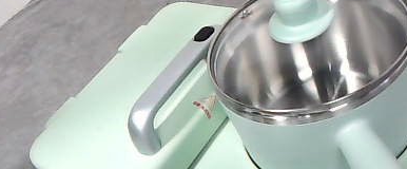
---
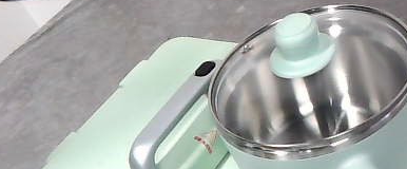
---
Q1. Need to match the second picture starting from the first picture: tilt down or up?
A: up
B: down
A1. A

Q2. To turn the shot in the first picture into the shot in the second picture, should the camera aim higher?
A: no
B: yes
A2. B

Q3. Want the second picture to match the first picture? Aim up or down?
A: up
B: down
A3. B

